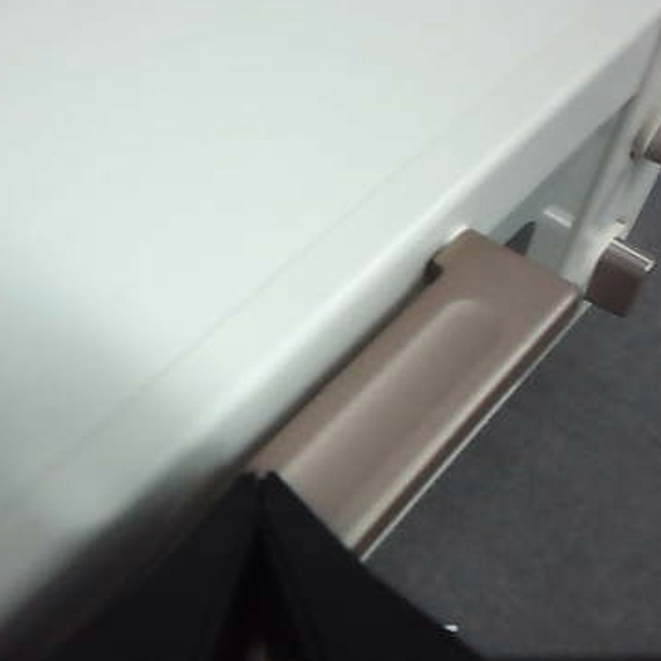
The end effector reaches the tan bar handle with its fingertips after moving 30 millimetres right, 10 millimetres up and 35 millimetres forward.
